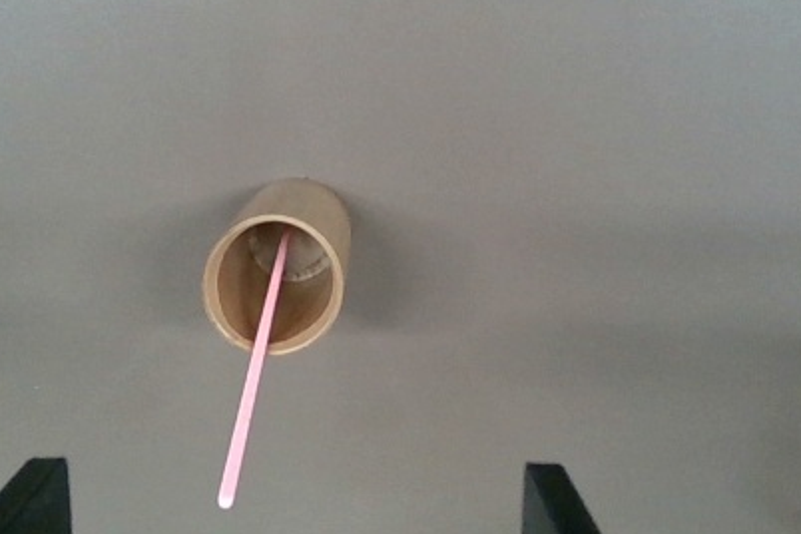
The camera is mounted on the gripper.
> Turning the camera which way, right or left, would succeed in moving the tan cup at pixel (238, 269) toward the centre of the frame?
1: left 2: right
1
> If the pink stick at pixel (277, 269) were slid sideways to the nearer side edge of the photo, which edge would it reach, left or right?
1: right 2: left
2
